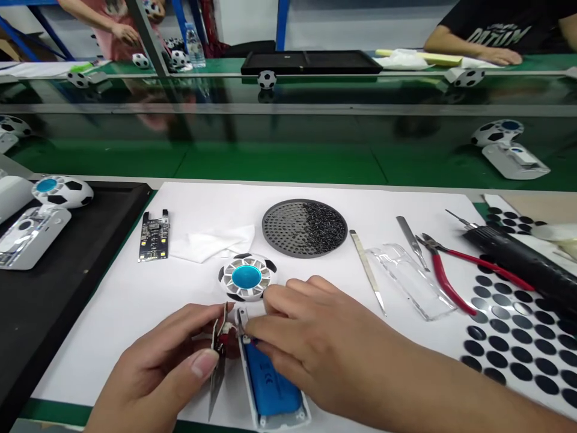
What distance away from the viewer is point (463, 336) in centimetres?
22.8

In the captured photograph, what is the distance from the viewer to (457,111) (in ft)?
3.792

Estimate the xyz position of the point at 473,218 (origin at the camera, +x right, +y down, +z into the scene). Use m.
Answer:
(0.273, 0.004, 0.339)

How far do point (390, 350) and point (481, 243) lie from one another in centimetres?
24.9

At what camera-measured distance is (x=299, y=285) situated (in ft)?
0.578

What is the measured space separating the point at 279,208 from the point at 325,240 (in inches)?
3.55

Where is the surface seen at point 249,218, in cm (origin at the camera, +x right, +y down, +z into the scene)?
(-6.1, 0.4, 27.8)

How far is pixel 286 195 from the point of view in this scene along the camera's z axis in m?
0.315

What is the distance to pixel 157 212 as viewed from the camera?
263mm

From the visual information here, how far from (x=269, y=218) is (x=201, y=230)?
0.336 feet

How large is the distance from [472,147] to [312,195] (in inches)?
16.34

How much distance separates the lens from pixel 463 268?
280mm

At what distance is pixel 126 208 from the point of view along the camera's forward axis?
0.793 ft

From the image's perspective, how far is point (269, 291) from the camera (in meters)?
0.162

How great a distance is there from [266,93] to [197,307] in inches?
32.96

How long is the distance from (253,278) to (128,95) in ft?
5.729

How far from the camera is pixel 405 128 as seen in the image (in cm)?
141.3

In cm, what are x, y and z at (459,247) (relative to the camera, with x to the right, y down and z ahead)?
(22.6, 5.7, 30.0)
